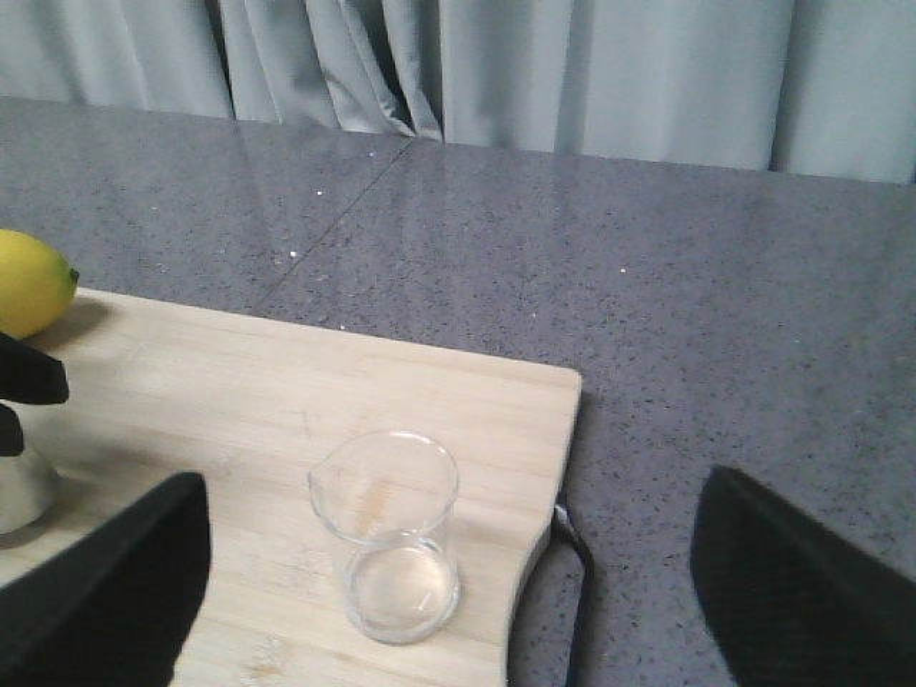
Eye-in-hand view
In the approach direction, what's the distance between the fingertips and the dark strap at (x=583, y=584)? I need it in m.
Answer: around 0.120 metres
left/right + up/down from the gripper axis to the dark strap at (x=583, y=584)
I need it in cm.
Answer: right by 4.7 centimetres, down by 11.6 centimetres
